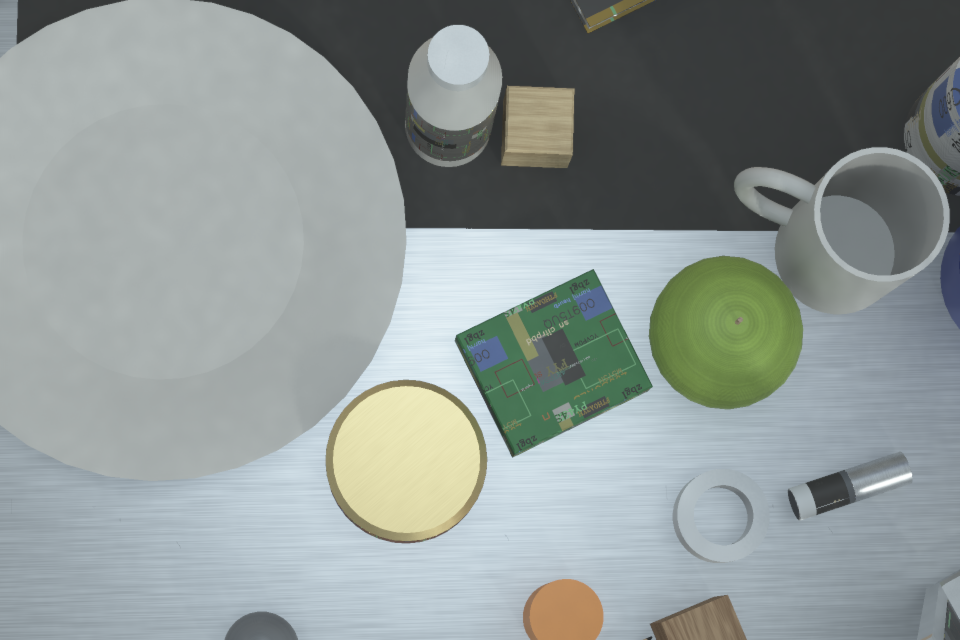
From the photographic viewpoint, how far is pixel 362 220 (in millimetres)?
1204

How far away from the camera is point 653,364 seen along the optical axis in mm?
1215

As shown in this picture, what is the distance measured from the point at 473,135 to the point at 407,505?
19.6 cm

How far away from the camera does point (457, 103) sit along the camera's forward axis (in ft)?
3.635

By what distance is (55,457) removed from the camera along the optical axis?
1.173m

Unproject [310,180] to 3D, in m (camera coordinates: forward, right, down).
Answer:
(1.213, -0.092, -0.076)

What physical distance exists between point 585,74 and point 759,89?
0.097 meters

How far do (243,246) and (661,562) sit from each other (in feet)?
0.929

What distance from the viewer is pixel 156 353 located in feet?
3.930

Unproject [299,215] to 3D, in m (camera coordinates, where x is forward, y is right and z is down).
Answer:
(1.213, -0.098, -0.057)

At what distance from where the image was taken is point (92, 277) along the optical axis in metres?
1.202

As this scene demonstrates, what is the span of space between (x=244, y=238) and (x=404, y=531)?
185mm

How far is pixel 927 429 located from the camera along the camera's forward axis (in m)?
1.217

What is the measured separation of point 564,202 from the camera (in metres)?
1.225

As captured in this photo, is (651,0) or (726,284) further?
(651,0)
